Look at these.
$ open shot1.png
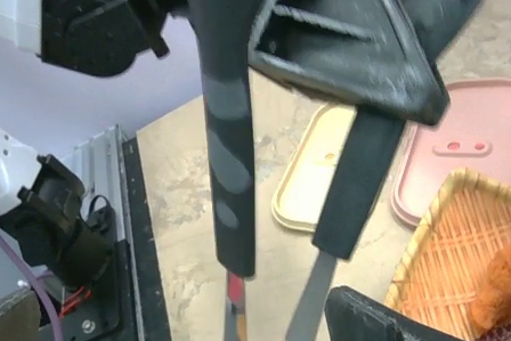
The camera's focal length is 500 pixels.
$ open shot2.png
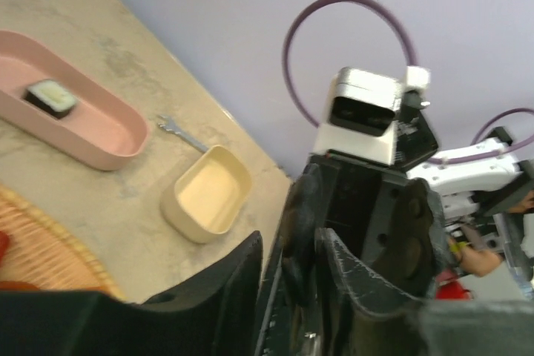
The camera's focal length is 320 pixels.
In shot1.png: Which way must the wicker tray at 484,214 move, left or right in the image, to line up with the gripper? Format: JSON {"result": "left"}
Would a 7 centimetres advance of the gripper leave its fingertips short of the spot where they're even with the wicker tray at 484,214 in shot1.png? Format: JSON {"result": true}
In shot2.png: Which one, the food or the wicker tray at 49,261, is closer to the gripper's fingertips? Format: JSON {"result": "wicker tray"}
